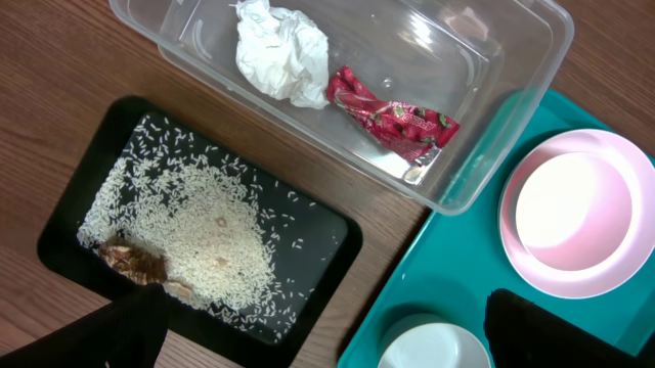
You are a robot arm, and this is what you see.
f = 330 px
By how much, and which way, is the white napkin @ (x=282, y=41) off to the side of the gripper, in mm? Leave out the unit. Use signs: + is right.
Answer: -42
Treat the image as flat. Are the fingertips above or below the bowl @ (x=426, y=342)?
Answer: above
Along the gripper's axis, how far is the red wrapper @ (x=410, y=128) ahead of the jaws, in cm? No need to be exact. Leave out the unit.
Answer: 23
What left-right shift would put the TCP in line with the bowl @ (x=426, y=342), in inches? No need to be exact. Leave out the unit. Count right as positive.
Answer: +4
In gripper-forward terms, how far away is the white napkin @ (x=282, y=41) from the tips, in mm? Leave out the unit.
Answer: 262
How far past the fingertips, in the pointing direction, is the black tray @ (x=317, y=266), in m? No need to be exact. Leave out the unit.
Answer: 0.22
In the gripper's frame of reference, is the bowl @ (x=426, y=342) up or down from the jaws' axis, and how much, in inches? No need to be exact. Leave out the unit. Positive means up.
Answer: -10
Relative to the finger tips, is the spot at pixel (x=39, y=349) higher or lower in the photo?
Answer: lower
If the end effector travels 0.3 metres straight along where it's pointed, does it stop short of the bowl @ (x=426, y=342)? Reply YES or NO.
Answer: NO
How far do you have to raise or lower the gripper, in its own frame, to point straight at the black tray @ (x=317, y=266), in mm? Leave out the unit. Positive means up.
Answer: -169
